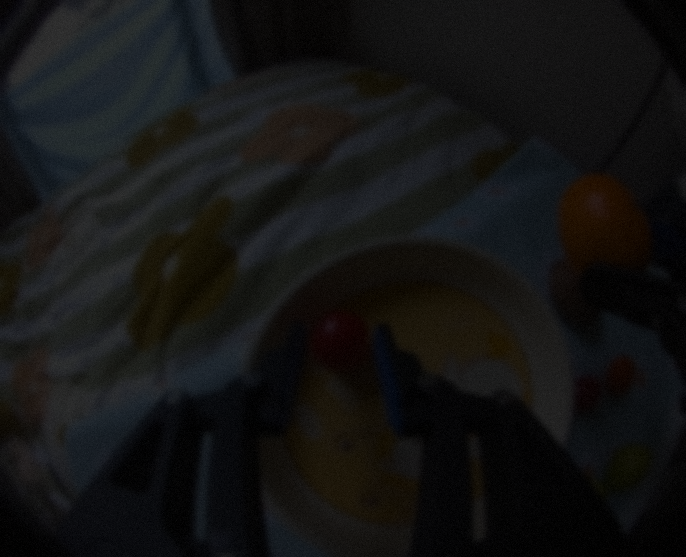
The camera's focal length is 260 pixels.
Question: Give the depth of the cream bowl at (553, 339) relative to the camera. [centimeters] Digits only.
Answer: 12.3

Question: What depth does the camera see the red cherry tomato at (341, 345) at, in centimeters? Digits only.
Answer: 13.2

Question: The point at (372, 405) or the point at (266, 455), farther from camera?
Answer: point at (372, 405)

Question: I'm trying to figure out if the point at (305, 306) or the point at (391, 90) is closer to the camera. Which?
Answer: point at (305, 306)

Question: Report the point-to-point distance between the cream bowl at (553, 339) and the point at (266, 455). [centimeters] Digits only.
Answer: 18.3

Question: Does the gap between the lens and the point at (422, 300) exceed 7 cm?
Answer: Yes

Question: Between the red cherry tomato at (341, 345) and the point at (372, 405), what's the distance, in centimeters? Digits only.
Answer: 4.4

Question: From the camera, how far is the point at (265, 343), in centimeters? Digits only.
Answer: 13.1

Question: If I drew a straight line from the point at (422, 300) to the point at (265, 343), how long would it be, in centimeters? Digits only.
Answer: 10.1

